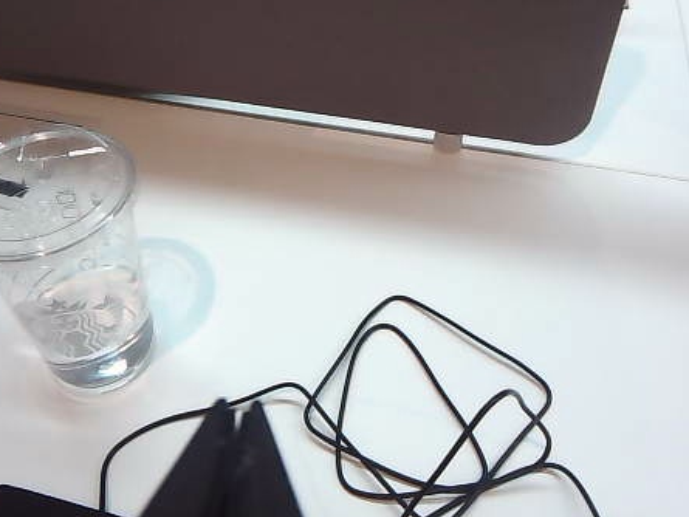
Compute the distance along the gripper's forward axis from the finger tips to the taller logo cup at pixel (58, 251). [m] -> 0.195 m
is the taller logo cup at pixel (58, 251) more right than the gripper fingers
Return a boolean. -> false
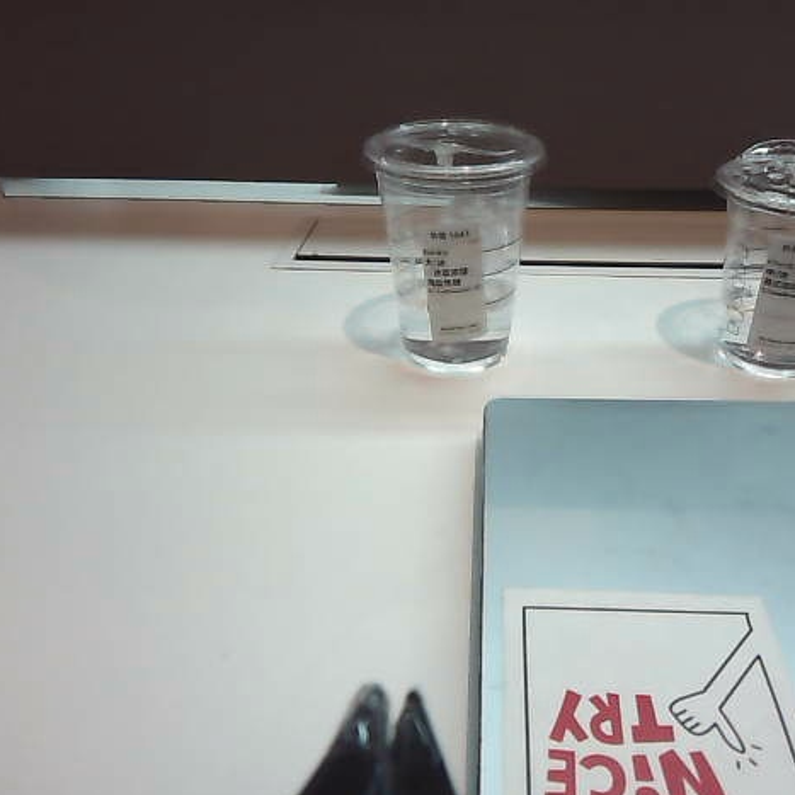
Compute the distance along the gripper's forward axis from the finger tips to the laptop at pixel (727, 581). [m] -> 0.153 m
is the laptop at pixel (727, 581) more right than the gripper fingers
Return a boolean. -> true
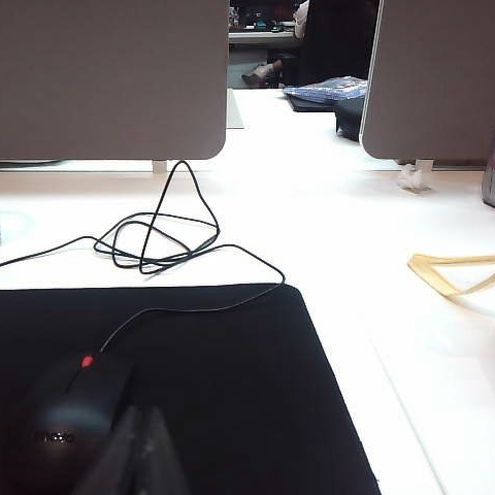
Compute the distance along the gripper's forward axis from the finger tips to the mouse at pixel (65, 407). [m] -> 0.115 m
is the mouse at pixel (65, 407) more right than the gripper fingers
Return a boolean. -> false
